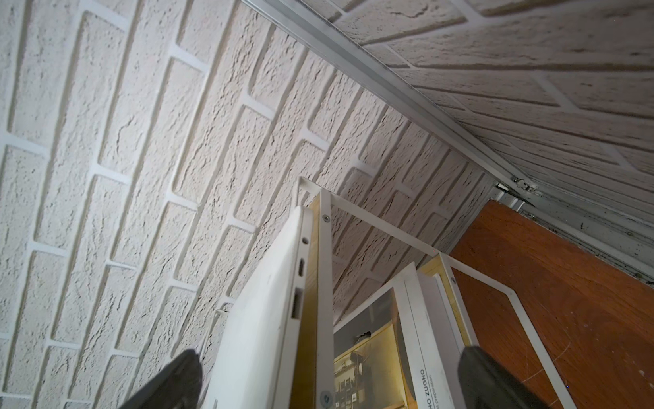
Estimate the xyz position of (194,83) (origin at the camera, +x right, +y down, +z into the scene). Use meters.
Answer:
(-0.172, -0.146, 0.357)

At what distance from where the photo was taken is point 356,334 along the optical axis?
1.146ft

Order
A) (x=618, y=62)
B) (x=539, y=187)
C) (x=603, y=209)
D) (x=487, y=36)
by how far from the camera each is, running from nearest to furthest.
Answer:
(x=618, y=62) < (x=487, y=36) < (x=603, y=209) < (x=539, y=187)

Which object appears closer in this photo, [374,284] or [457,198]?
[457,198]

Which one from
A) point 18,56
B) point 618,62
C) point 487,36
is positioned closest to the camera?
point 618,62

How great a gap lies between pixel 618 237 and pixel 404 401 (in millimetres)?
325

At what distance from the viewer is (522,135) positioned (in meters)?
0.284

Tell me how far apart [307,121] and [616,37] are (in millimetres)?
333

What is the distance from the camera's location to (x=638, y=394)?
25.6 cm

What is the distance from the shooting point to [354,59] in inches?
13.66

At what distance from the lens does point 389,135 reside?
0.431m

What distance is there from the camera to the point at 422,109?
15.35 inches

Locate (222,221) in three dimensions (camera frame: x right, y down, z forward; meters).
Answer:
(-0.168, 0.026, 0.434)

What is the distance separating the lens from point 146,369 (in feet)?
1.694

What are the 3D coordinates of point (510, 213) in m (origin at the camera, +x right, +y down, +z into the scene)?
(0.310, 0.015, 0.443)

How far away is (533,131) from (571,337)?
0.822 ft

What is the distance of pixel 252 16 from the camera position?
341 mm

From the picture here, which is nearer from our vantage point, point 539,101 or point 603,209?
point 539,101

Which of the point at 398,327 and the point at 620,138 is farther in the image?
the point at 398,327

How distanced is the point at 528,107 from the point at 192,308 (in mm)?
544

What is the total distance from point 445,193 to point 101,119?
0.533m

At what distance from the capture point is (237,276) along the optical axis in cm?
47.8

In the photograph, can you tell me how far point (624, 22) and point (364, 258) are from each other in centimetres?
44.6
